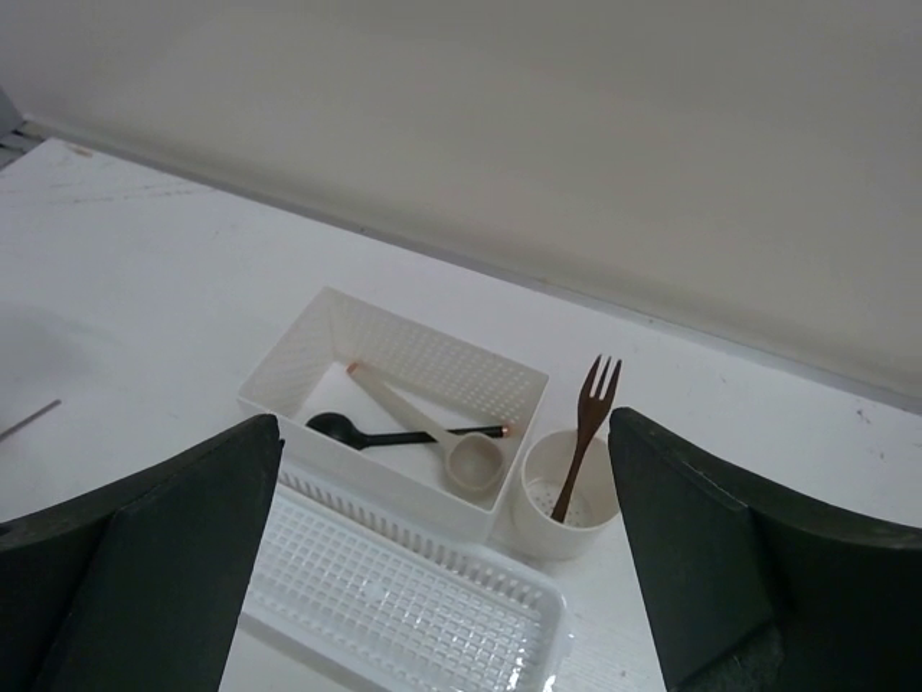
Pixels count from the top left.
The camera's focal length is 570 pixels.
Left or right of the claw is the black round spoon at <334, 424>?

left

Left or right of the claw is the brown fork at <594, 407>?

right

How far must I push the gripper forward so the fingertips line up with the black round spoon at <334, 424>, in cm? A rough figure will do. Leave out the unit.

18

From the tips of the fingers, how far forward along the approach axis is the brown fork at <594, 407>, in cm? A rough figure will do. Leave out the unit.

15

